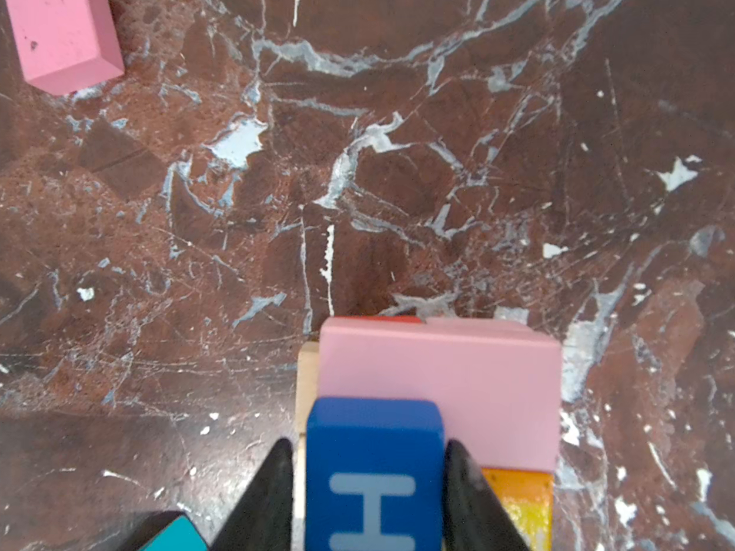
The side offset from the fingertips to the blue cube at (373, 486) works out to 0.3 cm to the right.
